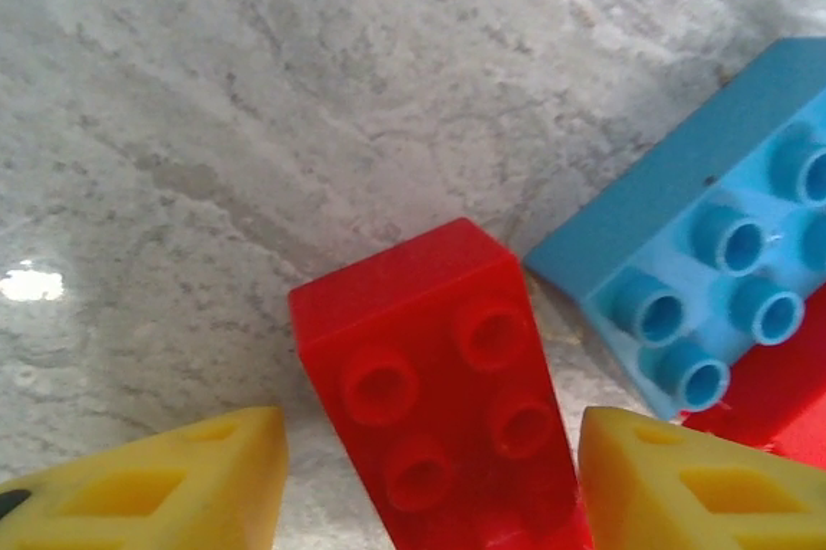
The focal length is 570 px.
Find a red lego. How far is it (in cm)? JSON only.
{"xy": [418, 339], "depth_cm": 7.4}
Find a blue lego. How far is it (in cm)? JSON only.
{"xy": [693, 262], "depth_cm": 8.5}
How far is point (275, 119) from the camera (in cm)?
8.0
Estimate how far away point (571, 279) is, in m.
0.085
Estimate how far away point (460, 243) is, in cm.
8.3
